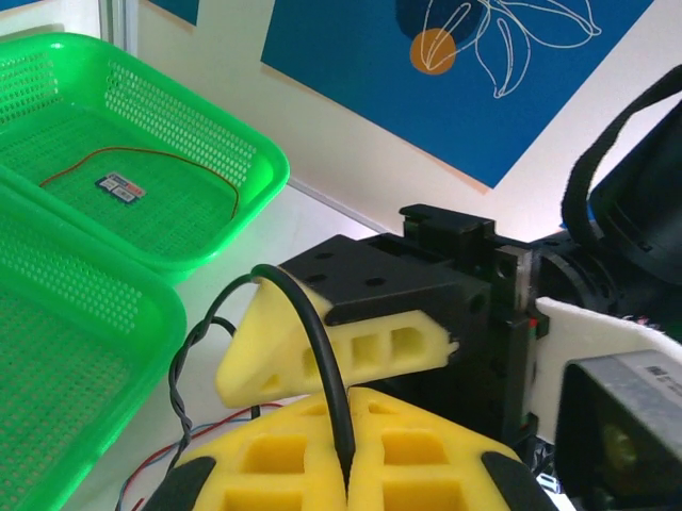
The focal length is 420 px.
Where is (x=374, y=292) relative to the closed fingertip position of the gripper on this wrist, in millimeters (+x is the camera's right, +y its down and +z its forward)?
(7, -25, 16)

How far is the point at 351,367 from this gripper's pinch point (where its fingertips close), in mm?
19

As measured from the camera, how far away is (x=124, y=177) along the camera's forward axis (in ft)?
1.84

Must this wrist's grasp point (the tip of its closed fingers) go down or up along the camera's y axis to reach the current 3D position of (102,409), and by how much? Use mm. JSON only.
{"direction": "down", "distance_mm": 111}

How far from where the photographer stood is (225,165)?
604 millimetres

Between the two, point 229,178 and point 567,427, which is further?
point 229,178

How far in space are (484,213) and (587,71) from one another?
24.9 cm

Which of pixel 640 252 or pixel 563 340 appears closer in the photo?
pixel 563 340

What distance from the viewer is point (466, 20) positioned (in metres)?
0.53

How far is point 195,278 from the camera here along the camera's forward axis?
20.26 inches

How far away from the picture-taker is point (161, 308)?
384 millimetres

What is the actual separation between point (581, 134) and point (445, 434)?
62.0cm

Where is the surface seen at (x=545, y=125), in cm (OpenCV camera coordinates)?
(28.1, -18.0, 57.6)

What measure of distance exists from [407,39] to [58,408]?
58.1 centimetres

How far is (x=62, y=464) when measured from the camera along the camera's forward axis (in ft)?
0.96

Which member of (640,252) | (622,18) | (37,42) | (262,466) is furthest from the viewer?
(37,42)

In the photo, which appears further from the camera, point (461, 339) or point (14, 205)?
point (14, 205)

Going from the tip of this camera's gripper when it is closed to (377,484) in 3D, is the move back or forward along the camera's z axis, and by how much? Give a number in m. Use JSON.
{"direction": "back", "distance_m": 0.036}

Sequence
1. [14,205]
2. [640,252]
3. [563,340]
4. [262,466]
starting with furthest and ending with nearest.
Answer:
1. [14,205]
2. [640,252]
3. [563,340]
4. [262,466]

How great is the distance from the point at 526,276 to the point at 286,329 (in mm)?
77

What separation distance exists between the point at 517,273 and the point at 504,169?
56.1 cm

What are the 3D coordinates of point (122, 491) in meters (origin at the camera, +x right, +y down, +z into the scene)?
(-0.189, 0.204, 0.357)

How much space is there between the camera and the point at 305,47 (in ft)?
1.99

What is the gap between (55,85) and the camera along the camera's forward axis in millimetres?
571

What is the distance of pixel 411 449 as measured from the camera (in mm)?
73

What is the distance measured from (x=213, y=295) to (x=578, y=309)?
0.44 m

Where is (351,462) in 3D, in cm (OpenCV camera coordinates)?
(0.1, 3.2, 6.5)
